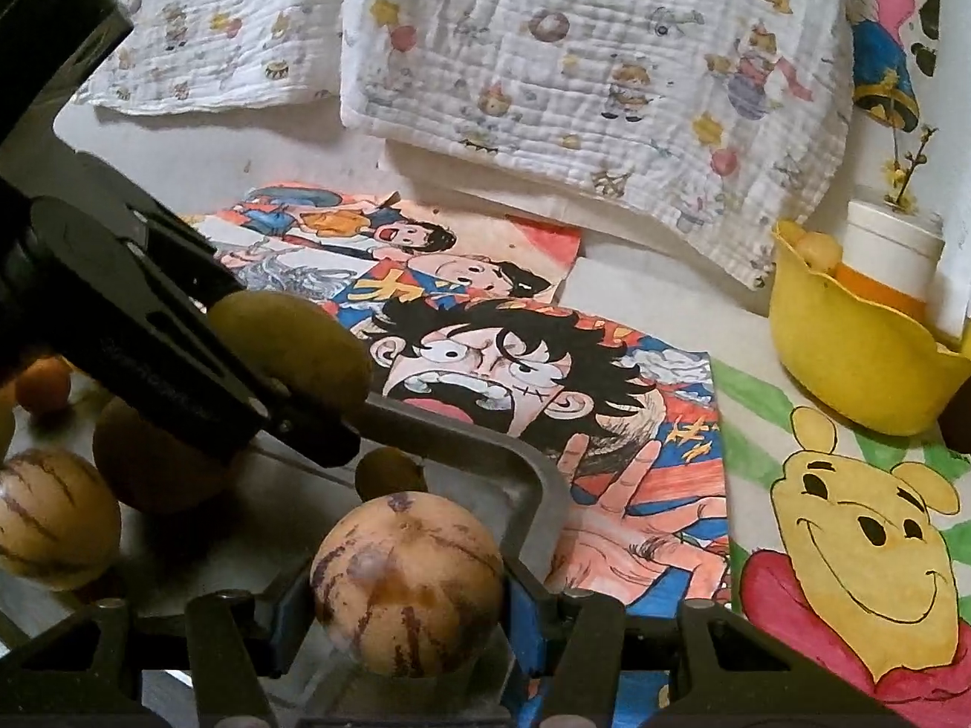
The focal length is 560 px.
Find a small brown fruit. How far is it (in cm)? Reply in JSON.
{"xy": [388, 471], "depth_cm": 21.5}
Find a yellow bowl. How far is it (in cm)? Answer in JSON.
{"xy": [861, 371], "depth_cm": 27.6}
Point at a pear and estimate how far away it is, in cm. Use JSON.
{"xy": [291, 348], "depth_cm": 19.0}
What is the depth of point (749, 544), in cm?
21.4
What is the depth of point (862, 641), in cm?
17.6
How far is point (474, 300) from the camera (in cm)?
39.9
